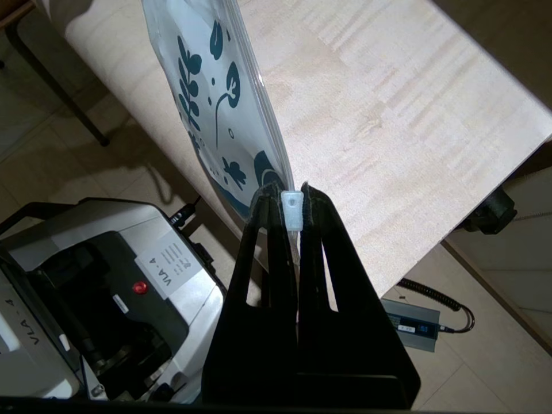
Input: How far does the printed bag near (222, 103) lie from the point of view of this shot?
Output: About 14.3 centimetres from the camera.
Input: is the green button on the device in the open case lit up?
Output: The button is red, not green.
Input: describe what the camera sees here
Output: A black two-fingered gripper is at the zip slider of a leaf-print bag by a light wood tabletop, with an open case and a small grey device with a coiled cable below.
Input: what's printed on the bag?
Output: It has dark blue-green leaf and plant shapes on a pale background.
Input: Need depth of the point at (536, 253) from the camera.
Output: 75.6 centimetres.
